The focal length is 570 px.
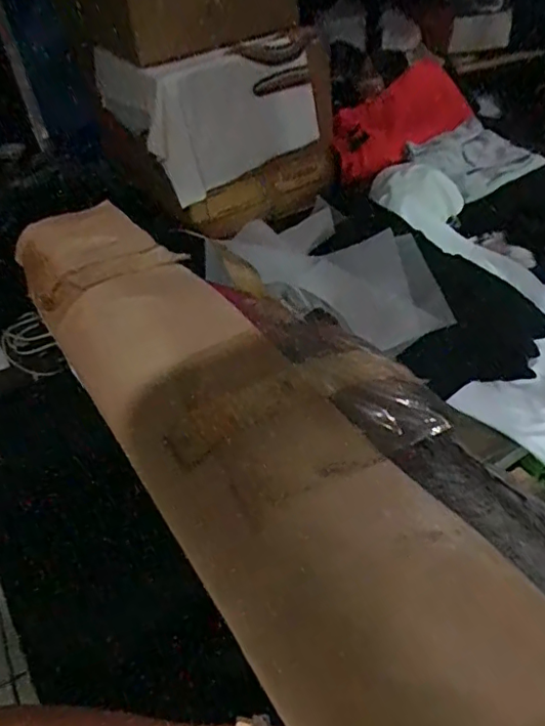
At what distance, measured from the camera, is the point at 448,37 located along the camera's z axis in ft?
5.881

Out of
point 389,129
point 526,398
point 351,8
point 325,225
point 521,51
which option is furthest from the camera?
point 521,51

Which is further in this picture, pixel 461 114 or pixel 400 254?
pixel 461 114

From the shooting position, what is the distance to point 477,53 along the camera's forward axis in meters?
1.898

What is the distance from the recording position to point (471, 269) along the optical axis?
987 millimetres

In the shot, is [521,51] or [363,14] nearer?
[363,14]

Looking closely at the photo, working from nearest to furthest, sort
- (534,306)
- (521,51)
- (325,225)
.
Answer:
1. (534,306)
2. (325,225)
3. (521,51)

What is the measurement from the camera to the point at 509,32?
6.238 ft

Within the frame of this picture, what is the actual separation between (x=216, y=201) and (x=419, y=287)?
0.511 m

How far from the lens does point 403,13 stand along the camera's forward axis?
1.649m

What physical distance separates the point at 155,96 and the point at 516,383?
69.7cm

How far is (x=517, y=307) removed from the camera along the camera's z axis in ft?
3.062

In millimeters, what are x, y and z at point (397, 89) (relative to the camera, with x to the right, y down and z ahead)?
(260, -565, 1207)

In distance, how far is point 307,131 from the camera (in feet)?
3.888

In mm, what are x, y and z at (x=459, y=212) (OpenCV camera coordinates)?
(361, -290, 1115)

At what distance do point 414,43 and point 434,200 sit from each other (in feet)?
3.055

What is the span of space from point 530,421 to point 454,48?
1504 mm

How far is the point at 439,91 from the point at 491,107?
0.985m

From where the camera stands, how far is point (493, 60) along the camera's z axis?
6.347 feet

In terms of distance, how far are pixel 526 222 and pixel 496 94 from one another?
1101 mm

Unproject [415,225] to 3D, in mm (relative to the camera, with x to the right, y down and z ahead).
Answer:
(257, -246, 1038)

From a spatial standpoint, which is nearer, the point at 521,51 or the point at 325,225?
the point at 325,225

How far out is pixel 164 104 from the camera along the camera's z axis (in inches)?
36.70
